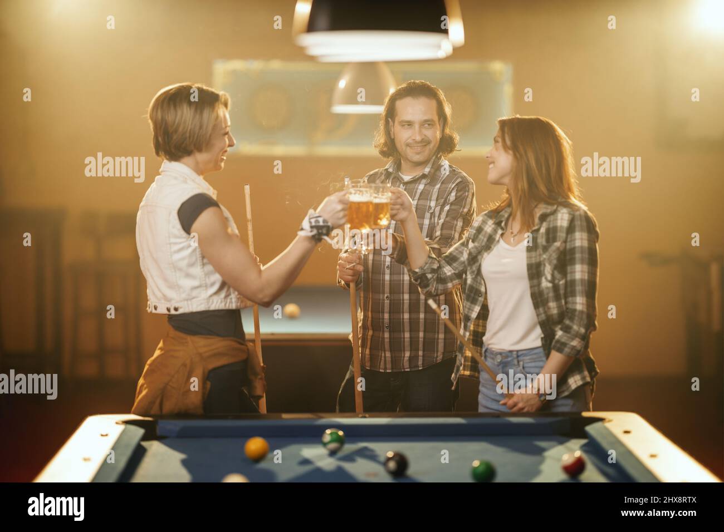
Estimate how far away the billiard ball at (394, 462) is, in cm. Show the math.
Endpoints: (396, 451), (396, 478)
True size: about 6.3 cm
Size in pixels = 478 - 451 = 27 px
Focal length: about 750 px
Depth = focal length * true size / size in pixels = 750 * 6.3 / 27 = 175.0 cm
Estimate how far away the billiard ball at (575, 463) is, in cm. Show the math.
Endpoints: (574, 451), (573, 478)
True size: about 6.3 cm
Size in pixels = sqrt((574 - 573)^2 + (478 - 451)^2) = 27 px
Depth = focal length * true size / size in pixels = 750 * 6.3 / 27 = 175.0 cm
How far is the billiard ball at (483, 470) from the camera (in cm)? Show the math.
Endpoints: (470, 471), (496, 471)
True size: about 5.9 cm
Size in pixels = 496 - 470 = 26 px
Depth = focal length * true size / size in pixels = 750 * 5.9 / 26 = 170.2 cm
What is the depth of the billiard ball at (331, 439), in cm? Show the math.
Endpoints: (333, 428), (333, 453)
True size: about 6.5 cm
Size in pixels = 453 - 428 = 25 px
Depth = focal length * true size / size in pixels = 750 * 6.5 / 25 = 195.0 cm
